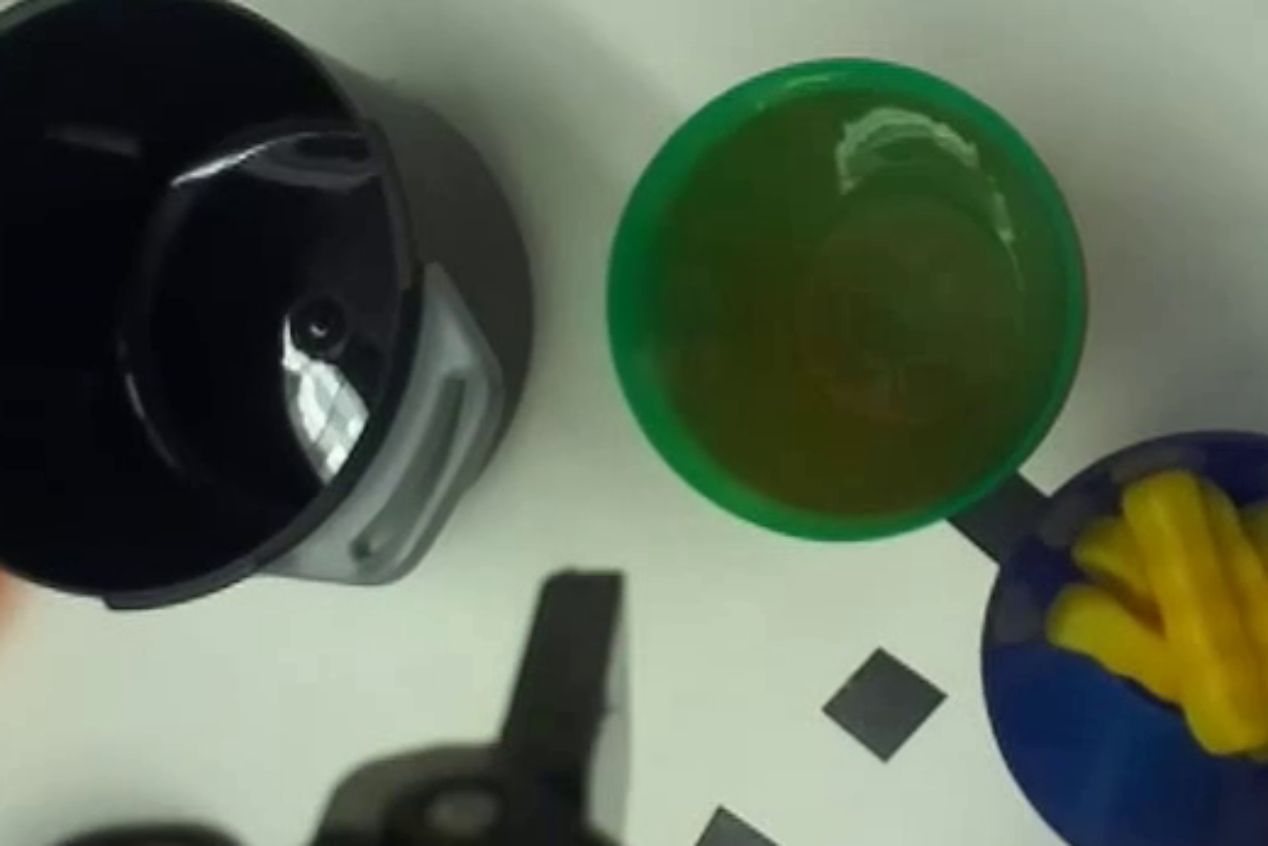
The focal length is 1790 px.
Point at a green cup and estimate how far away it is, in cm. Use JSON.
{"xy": [849, 249], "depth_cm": 36.7}
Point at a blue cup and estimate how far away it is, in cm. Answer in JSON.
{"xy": [1205, 830], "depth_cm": 31.1}
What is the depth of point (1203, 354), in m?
0.362
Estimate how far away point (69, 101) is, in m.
0.358
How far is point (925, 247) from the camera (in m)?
0.363
